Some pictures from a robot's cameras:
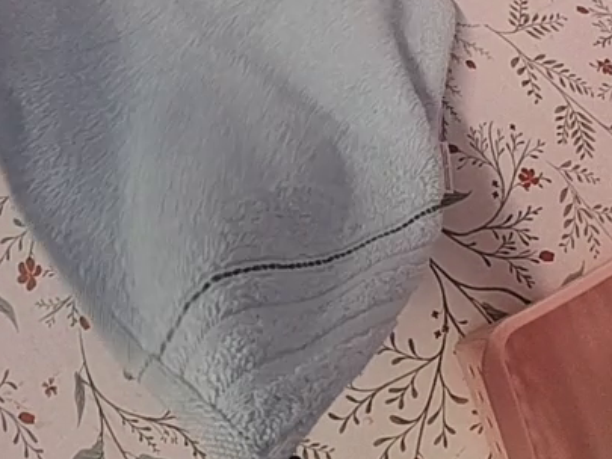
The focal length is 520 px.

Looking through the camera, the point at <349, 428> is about 25.9 centimetres away.
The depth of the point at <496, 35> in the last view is 31.0 centimetres.
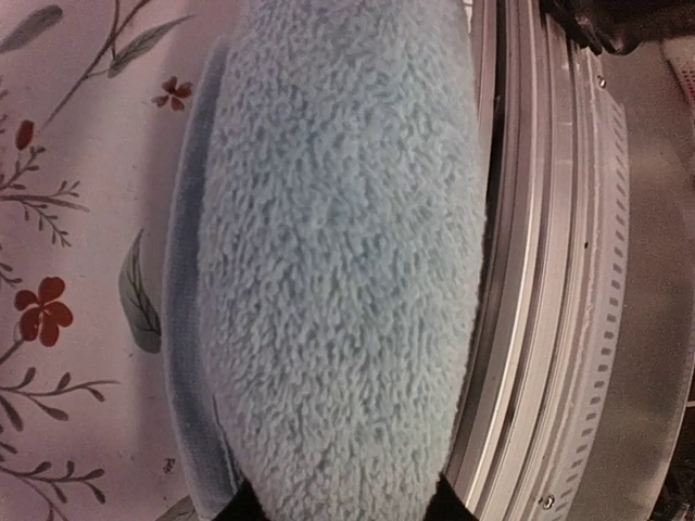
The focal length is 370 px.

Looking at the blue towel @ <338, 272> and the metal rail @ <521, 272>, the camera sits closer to the blue towel.
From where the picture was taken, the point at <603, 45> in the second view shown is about 17.9 centimetres away.
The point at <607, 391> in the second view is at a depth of 19.9 centimetres.
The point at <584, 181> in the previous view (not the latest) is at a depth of 28.9 centimetres.
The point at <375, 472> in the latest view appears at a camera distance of 5.2 centimetres.
